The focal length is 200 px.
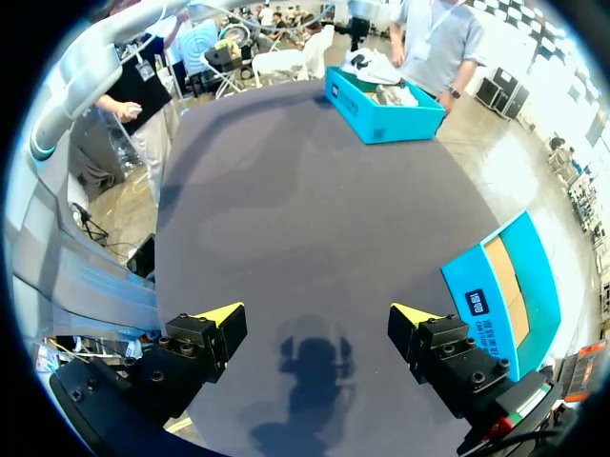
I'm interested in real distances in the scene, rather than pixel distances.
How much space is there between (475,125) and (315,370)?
381.2 cm

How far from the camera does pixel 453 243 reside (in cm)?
42.3

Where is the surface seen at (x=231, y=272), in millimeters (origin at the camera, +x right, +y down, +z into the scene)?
(-178, 79, 377)

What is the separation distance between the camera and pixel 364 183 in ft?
1.60

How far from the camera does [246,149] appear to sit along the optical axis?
53.3 centimetres

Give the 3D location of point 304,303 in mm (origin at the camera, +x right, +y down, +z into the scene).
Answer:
(-26, 129, 359)

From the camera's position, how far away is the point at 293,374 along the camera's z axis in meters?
0.30

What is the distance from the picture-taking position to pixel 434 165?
0.54m

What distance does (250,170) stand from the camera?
0.49 metres

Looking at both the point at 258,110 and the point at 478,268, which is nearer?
the point at 478,268

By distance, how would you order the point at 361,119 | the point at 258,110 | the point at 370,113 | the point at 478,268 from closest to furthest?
1. the point at 478,268
2. the point at 370,113
3. the point at 361,119
4. the point at 258,110

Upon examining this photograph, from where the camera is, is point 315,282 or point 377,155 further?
point 377,155

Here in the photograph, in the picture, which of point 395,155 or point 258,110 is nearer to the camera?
point 395,155

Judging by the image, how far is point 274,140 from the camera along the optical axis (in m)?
0.55

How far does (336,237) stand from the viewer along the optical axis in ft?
1.38

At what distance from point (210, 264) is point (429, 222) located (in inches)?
20.52

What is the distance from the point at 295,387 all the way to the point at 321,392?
49mm

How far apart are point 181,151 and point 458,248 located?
90.8cm

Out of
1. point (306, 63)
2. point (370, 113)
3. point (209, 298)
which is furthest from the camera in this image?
point (306, 63)

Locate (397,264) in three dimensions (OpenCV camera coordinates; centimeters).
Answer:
(16.8, 6.4, 39.8)

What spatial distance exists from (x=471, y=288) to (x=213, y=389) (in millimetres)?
550

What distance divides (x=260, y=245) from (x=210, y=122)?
59.3 cm

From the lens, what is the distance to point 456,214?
461 mm
